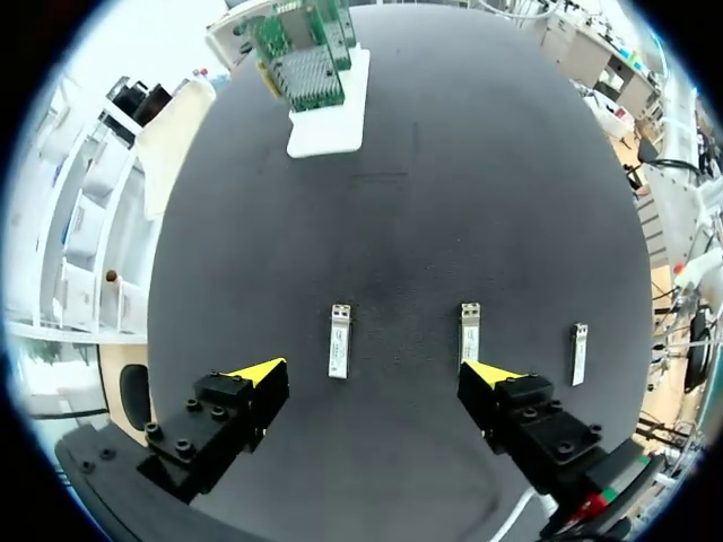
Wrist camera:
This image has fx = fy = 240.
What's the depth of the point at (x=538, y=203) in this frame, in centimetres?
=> 18.1cm
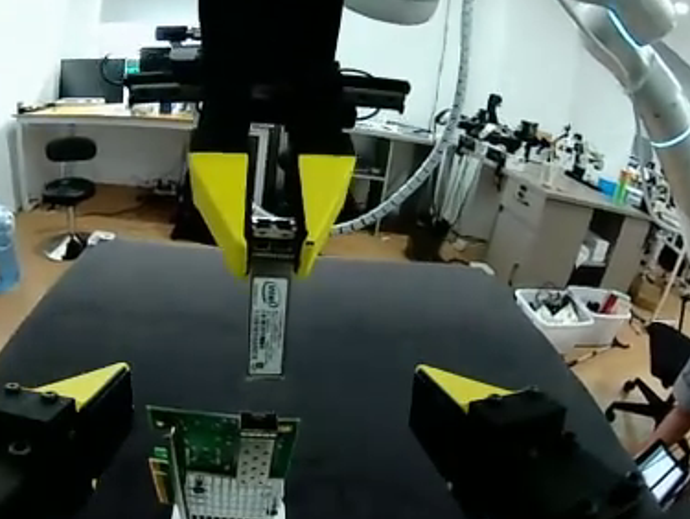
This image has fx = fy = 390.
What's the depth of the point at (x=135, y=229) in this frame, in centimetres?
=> 220.5cm
